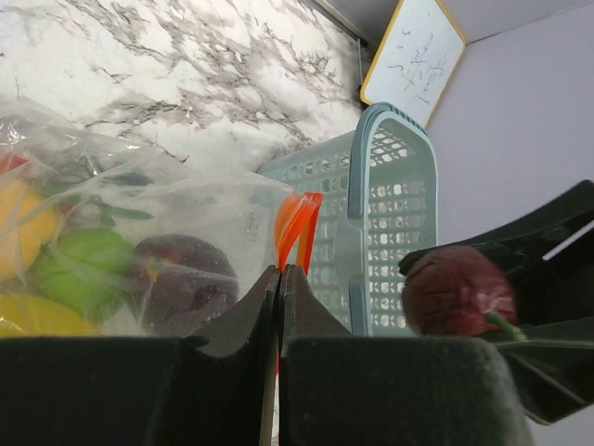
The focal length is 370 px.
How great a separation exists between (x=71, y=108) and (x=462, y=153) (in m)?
0.755

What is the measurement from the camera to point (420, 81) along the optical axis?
0.737 meters

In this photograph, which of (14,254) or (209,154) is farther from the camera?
(209,154)

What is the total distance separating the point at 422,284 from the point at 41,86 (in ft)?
1.022

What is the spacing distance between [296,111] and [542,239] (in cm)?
39.0

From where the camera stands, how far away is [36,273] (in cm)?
24.1

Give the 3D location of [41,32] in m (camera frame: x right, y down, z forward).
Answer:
(-0.202, -0.153, 0.281)

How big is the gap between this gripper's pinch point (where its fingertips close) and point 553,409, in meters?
0.159

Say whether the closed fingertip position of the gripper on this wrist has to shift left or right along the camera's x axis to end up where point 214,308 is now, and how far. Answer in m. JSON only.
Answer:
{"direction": "left", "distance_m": 0.054}

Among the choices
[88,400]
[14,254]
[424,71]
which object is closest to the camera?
[88,400]

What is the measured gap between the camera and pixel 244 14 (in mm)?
457

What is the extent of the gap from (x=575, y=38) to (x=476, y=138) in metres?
0.238

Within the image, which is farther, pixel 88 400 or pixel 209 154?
pixel 209 154

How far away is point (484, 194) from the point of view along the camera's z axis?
77.9 centimetres

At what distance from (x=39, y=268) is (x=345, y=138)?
274 millimetres

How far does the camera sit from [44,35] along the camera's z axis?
0.925ft

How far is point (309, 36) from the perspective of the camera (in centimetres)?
56.6

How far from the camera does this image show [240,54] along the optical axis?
44.7cm

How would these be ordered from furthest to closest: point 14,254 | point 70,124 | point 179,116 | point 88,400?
point 179,116, point 70,124, point 14,254, point 88,400

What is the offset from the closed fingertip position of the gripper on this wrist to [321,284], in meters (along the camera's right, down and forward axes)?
(0.028, 0.036, 0.202)

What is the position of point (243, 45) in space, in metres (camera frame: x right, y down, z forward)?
(-0.071, -0.228, 0.453)

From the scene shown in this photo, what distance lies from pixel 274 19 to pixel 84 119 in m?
0.316

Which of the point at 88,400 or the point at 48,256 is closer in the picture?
the point at 88,400

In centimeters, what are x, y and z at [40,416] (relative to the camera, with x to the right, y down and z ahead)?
(-2.1, 1.5, 2.9)

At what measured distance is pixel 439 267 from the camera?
18.1 cm

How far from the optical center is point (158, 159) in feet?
1.132

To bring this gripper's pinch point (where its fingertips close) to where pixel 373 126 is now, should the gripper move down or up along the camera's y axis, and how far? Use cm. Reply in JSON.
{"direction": "up", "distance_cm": 11.1}
